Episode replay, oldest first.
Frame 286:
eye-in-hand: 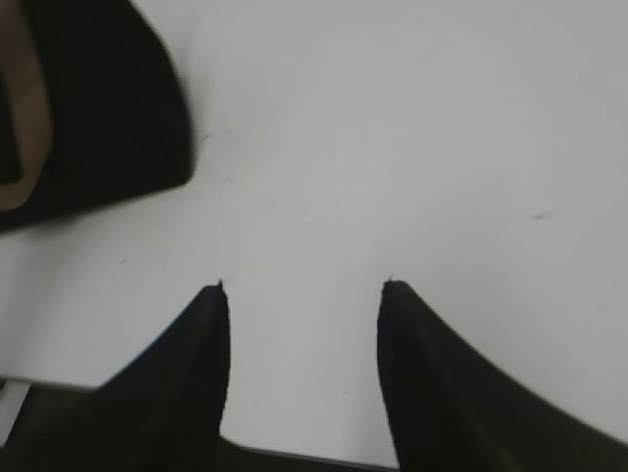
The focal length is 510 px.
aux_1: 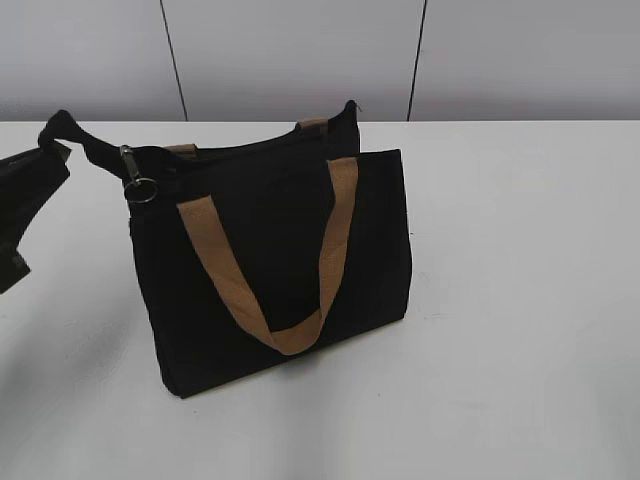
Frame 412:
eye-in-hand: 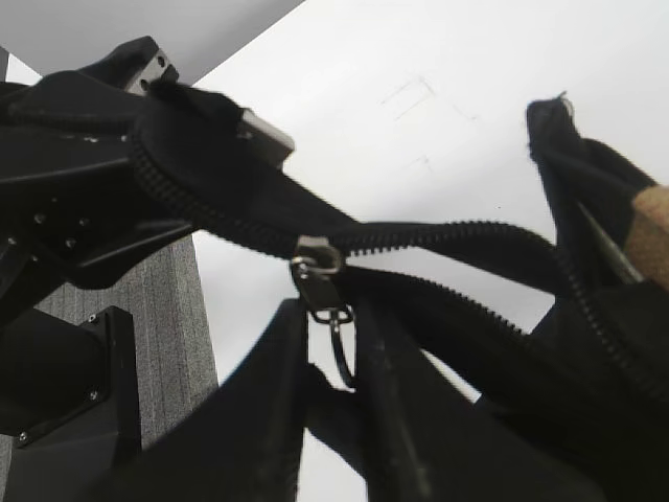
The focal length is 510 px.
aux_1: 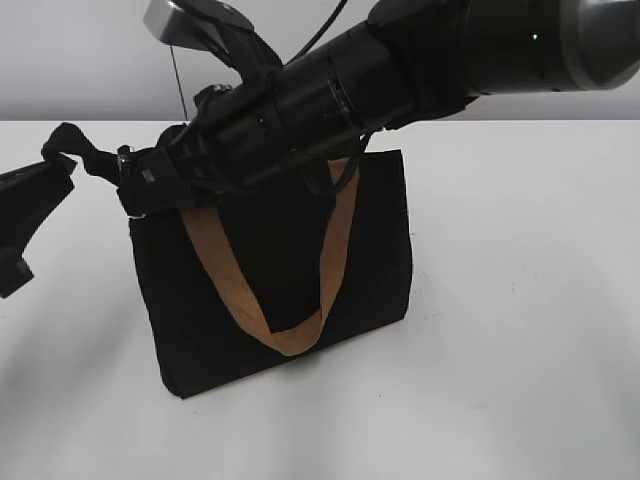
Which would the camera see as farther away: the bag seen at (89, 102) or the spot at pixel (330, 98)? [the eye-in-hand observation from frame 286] spot at pixel (330, 98)
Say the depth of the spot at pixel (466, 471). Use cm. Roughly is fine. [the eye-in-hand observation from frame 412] 6
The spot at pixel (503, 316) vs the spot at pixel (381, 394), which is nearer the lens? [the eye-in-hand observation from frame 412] spot at pixel (381, 394)
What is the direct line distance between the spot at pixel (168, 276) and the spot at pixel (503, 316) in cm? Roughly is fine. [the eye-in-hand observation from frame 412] 149
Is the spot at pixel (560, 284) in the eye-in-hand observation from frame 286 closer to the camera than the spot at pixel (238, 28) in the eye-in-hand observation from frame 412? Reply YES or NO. YES
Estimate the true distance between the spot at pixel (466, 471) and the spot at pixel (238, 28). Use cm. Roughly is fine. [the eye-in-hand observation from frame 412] 60
